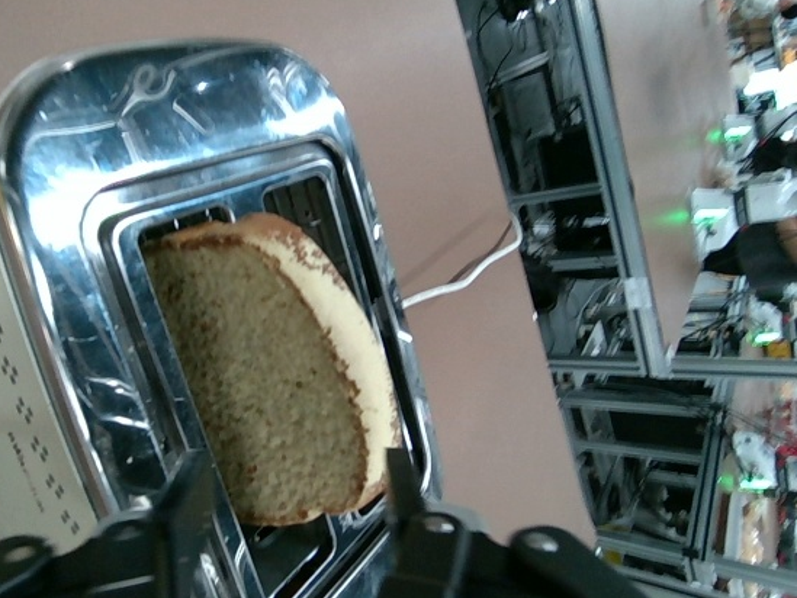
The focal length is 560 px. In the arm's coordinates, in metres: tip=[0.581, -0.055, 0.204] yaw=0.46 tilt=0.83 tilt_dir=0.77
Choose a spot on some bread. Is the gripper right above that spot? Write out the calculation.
Bread: pixel (276, 385)
Spot straight below the gripper: (235, 460)
Offset right in the image ≈ 0.000 m
Offset up in the image ≈ 0.025 m
Image right, in the arm's axes = (cos(yaw), sin(yaw)) = (cos(0.46), sin(0.46)) = (0.896, 0.444)
Image up, in the arm's axes = (-sin(yaw), cos(yaw)) = (-0.444, 0.896)
Move = offset right × image right + offset up × image up = 0.000 × (0.896, 0.444) + 0.025 × (-0.444, 0.896) = (-0.011, 0.022) m
Goal = tip + move = (0.581, -0.055) + (-0.011, 0.022) = (0.570, -0.033) m
Length of the move = √((-0.011)² + 0.022²) = 0.025 m
Lined up (within 0.02 m)? 0.025 ≥ 0.02, so no
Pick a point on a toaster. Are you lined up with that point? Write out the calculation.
Toaster: pixel (44, 182)
Spot straight below the gripper: (235, 460)
Offset right in the image ≈ -0.064 m
Offset up in the image ≈ 0.081 m
Image right, in the arm's axes = (cos(yaw), sin(yaw)) = (cos(0.46), sin(0.46)) = (0.896, 0.444)
Image up, in the arm's axes = (-sin(yaw), cos(yaw)) = (-0.444, 0.896)
Move = offset right × image right + offset up × image up = -0.064 × (0.896, 0.444) + 0.081 × (-0.444, 0.896) = (-0.093, 0.044) m
Goal = tip + move = (0.581, -0.055) + (-0.093, 0.044) = (0.488, -0.011) m
Length of the move = √((-0.093)² + 0.044²) = 0.103 m
Lined up (within 0.02 m)? 0.103 ≥ 0.02, so no
